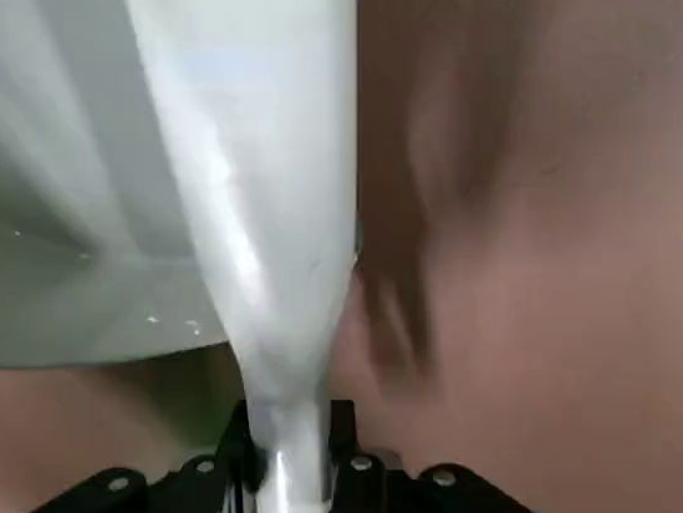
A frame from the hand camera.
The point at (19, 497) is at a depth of 32 centimetres.
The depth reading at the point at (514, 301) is 19 centimetres.
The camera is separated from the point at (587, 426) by 23 centimetres.
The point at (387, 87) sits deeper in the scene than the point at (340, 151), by 4 centimetres.
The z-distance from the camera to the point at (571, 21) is 13 centimetres.
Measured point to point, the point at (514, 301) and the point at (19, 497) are 34 centimetres apart.
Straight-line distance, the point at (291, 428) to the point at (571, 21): 13 centimetres.
